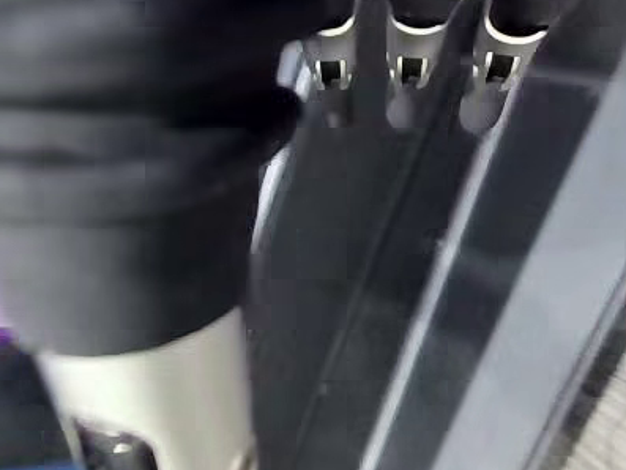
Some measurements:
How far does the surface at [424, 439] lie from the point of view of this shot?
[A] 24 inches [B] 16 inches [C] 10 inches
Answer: A
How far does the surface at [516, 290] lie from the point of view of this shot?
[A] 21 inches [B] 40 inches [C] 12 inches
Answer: A
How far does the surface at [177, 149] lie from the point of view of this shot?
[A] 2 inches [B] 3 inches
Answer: B
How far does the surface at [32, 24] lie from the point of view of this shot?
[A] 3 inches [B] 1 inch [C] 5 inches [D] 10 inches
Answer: A
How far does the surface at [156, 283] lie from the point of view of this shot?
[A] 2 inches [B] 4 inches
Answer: B
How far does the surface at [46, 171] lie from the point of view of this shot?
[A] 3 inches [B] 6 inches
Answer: A
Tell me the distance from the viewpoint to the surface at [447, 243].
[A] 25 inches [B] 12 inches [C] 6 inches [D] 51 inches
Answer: A
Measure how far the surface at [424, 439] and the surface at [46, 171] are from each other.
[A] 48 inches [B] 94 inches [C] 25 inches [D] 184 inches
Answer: C
